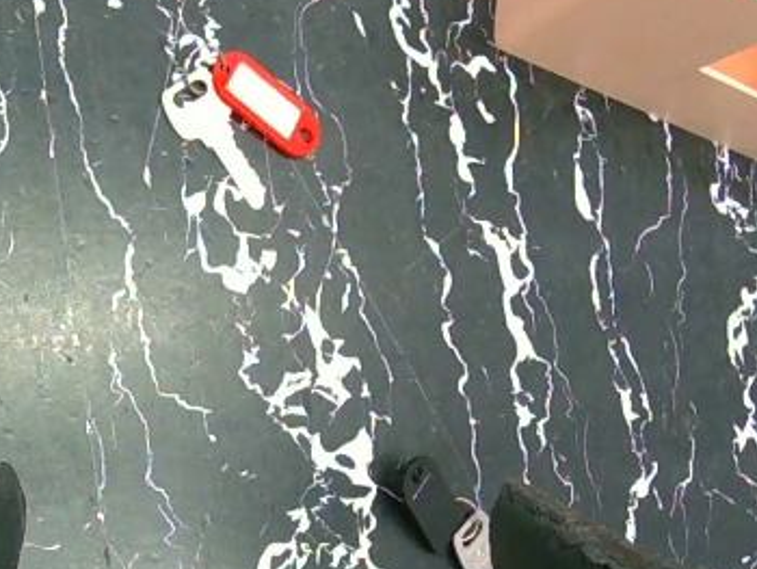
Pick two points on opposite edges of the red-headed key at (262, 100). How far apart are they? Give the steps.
Real size ≈ 4.8 cm
Edges: (216, 62), (316, 145)
Apparent size = √((316 − 216)² + (145 − 62)²) = 130 px
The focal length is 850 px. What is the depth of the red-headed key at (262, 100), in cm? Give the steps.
Distance from the camera = focal length × real size / apparent size = 850 × 4.8 / 130 = 31.4 cm
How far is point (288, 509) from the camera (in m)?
0.314
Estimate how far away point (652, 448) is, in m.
0.404
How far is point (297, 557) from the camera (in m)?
0.315
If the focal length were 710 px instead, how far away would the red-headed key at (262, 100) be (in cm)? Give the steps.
Distance from the camera = focal length × real size / apparent size = 710 × 4.8 / 130 = 26.2 cm
